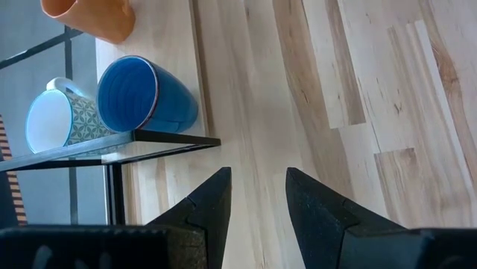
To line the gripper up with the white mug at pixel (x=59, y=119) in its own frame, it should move 8.9 inches to the left and 0.9 inches down.
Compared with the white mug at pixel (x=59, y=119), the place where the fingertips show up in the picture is lower.
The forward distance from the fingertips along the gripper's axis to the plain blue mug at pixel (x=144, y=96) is 8.4 inches.
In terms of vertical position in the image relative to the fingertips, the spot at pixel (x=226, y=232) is further down.
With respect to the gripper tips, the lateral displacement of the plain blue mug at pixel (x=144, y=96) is 5.3 inches to the left.
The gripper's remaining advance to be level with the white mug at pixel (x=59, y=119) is 7.0 inches.
